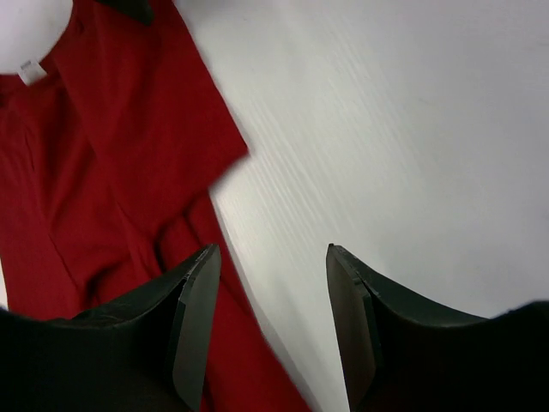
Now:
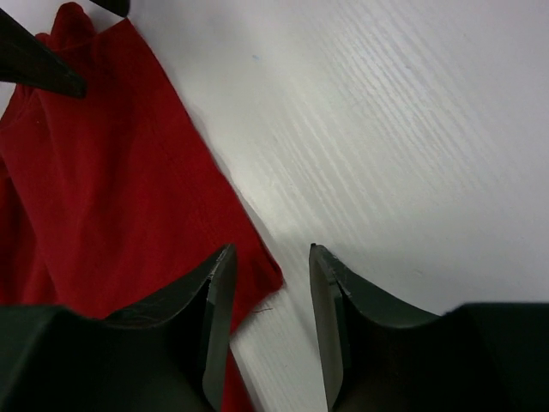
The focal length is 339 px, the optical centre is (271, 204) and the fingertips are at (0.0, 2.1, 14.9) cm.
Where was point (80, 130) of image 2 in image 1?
[126, 49]
